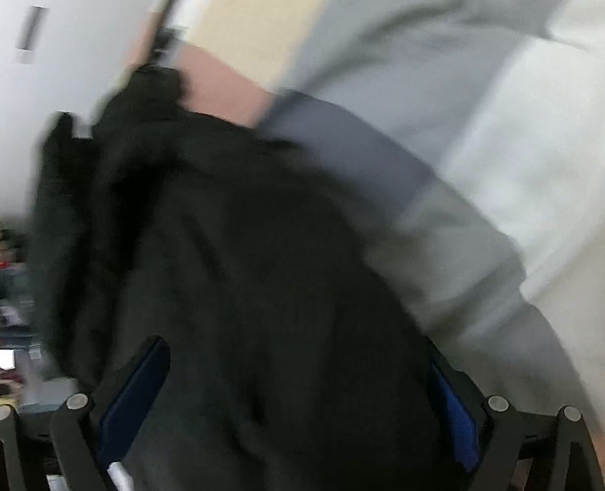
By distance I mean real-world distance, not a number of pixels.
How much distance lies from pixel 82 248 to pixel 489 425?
34.0 centimetres

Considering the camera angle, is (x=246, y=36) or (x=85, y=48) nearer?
(x=246, y=36)

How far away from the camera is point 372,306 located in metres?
0.116

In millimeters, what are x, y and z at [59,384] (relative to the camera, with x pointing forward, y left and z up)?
(1567, 1802, -1025)

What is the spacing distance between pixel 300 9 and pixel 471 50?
0.143 meters

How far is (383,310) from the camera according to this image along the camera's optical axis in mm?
115

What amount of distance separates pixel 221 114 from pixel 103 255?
171mm

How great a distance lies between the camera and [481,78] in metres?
0.107

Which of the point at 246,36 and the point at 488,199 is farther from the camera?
the point at 246,36

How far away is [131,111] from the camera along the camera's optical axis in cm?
24.2

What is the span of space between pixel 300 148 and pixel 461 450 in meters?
0.174

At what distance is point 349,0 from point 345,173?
4.88 inches

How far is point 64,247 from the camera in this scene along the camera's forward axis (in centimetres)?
25.3

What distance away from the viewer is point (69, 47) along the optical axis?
0.923 metres

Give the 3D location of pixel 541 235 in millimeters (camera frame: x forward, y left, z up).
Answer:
(101, -102, 5)

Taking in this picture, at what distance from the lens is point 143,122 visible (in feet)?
0.736

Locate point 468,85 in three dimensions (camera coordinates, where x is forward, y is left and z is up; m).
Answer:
(0.113, -0.077, 0.074)

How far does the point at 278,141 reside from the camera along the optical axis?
7.71 inches

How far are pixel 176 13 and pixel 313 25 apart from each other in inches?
15.34

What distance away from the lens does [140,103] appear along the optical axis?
10.01 inches

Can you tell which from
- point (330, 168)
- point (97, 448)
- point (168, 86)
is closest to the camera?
point (97, 448)

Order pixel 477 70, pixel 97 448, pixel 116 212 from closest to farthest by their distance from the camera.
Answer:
pixel 97 448, pixel 477 70, pixel 116 212
